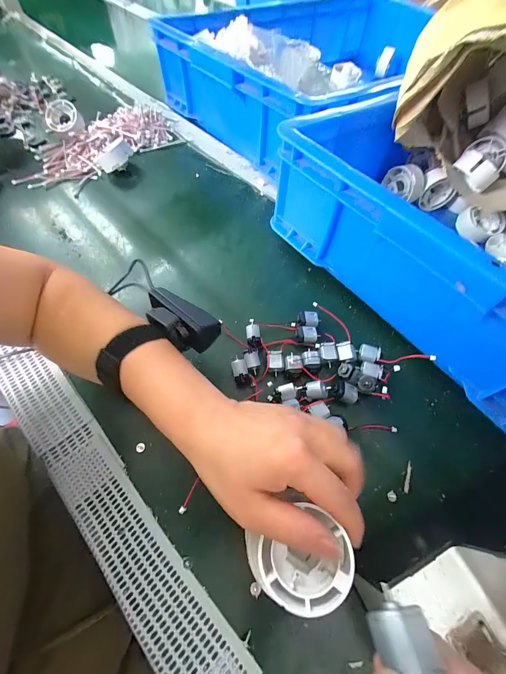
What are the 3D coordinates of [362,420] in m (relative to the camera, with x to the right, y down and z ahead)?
(0.112, 0.085, 0.290)

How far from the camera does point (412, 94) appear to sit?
30.4 centimetres

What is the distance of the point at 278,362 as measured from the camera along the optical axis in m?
0.304

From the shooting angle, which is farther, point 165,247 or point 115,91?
point 115,91

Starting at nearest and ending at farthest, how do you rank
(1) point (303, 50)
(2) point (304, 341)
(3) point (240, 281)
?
(2) point (304, 341), (3) point (240, 281), (1) point (303, 50)

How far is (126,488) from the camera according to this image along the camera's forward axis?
25.6 cm

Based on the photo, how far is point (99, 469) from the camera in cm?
26.2

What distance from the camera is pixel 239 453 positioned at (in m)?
0.166

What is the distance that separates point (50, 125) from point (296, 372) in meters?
0.603

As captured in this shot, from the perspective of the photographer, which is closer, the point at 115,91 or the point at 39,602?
the point at 39,602

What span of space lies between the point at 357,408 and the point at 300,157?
0.269 m

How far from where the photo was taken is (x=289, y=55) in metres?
0.427

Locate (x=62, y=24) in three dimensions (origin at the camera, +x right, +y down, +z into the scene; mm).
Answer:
(-700, -1152, 1050)

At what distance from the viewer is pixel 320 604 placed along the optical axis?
15.6 centimetres

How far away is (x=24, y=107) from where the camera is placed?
548 millimetres

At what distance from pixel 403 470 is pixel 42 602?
32.3 centimetres

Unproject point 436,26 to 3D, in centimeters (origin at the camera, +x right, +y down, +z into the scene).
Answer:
(19.4, -32.9, 30.1)

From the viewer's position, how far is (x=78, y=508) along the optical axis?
0.245 metres

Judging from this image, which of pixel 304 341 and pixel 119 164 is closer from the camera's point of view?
pixel 304 341

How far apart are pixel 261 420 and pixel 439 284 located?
209mm

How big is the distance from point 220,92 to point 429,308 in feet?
1.526

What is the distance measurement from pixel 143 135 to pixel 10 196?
0.791ft

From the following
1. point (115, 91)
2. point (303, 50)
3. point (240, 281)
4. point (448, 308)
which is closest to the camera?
point (448, 308)
